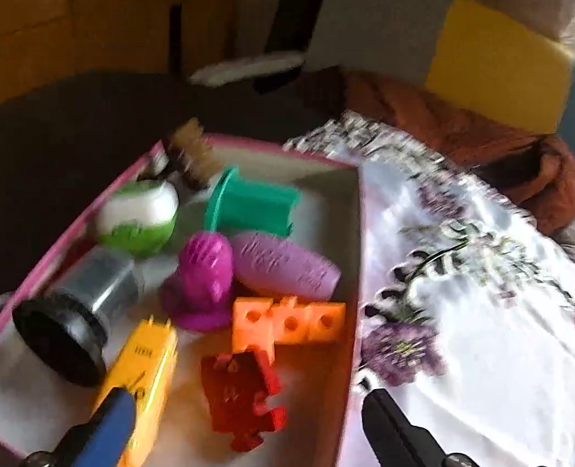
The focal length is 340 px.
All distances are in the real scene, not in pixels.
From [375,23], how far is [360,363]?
949mm

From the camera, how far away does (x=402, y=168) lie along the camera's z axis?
0.381m

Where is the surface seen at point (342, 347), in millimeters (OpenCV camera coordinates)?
(30, 58, 166)

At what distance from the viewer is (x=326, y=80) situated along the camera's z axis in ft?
2.550

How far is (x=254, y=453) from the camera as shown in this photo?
130 millimetres

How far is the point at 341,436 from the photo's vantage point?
11.6 cm

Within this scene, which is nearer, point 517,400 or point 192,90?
point 517,400

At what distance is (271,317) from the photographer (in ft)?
0.537

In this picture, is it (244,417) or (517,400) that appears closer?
(244,417)

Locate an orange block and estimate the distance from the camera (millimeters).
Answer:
[286,324], 165 millimeters

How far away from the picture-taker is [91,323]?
0.129 m

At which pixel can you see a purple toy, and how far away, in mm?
(204, 272), 170 mm

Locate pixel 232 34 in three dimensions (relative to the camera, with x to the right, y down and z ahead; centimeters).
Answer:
(-20.3, -88.1, 127.3)

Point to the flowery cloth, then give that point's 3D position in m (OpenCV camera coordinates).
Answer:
(497,354), at (0.159, 0.080, 0.203)

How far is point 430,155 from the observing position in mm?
415

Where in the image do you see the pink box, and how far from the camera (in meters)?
[352,267], 0.207 meters

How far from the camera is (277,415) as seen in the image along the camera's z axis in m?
0.126

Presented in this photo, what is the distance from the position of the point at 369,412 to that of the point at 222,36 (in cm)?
147.1

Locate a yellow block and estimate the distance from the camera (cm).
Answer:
[141,382], 11.3 cm

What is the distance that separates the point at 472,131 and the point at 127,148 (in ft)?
2.159

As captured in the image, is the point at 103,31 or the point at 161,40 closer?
the point at 103,31

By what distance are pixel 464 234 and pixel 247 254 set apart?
0.229 metres
